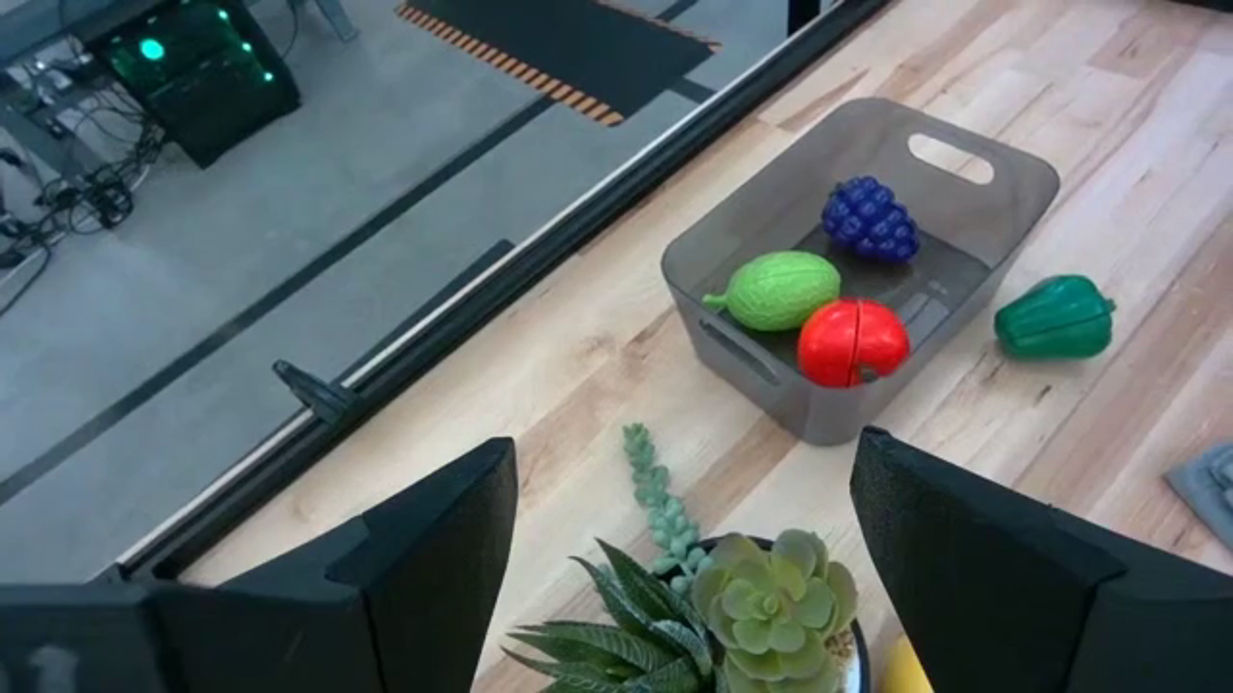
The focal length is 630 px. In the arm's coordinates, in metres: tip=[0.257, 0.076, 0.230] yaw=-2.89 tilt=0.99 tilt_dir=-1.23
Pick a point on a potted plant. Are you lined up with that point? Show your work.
Potted plant: at (734, 622)
Going straight down, the gripper lands at: (709, 648)
Error right in the picture: about 0.011 m
Error up in the picture: about 0.010 m
Picture right, in the arm's axes = (cos(yaw), sin(yaw)) = (cos(-2.89), sin(-2.89)) = (-0.969, -0.249)
Picture up, in the arm's axes = (-sin(yaw), cos(yaw)) = (0.249, -0.969)
Move = error right * picture right + error up * picture up = 0.011 * (-0.969, -0.249) + 0.010 * (0.249, -0.969) = (-0.008, -0.012) m
Goal = tip + move = (0.257, 0.076) + (-0.008, -0.012) = (0.249, 0.064) m
Length of the move = sqrt((-0.008)^2 + (-0.012)^2) = 0.014 m
Lined up (within 0.02 m)? 0.014 < 0.02, so yes
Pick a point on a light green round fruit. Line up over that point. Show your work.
Light green round fruit: at (785, 282)
Going straight down, the gripper lands at: (709, 648)
Error right in the picture: about 0.061 m
Error up in the picture: about 0.204 m
Picture right, in the arm's axes = (cos(yaw), sin(yaw)) = (cos(-2.89), sin(-2.89)) = (-0.969, -0.249)
Picture up, in the arm's axes = (-sin(yaw), cos(yaw)) = (0.249, -0.969)
Move = error right * picture right + error up * picture up = 0.061 * (-0.969, -0.249) + 0.204 * (0.249, -0.969) = (-0.008, -0.213) m
Goal = tip + move = (0.257, 0.076) + (-0.008, -0.213) = (0.249, -0.137) m
Length of the move = sqrt((-0.008)^2 + (-0.213)^2) = 0.213 m
Lined up already (within 0.02 m)? 0.213 >= 0.02, so no
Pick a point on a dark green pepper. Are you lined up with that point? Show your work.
Dark green pepper: at (1054, 326)
Going straight down, the gripper lands at: (709, 648)
Error right in the picture: about 0.199 m
Error up in the picture: about 0.159 m
Picture right, in the arm's axes = (cos(yaw), sin(yaw)) = (cos(-2.89), sin(-2.89)) = (-0.969, -0.249)
Picture up, in the arm's axes = (-sin(yaw), cos(yaw)) = (0.249, -0.969)
Move = error right * picture right + error up * picture up = 0.199 * (-0.969, -0.249) + 0.159 * (0.249, -0.969) = (-0.153, -0.204) m
Goal = tip + move = (0.257, 0.076) + (-0.153, -0.204) = (0.104, -0.128) m
Length of the move = sqrt((-0.153)^2 + (-0.204)^2) = 0.255 m
Lined up (within 0.02 m)? 0.255 >= 0.02, so no
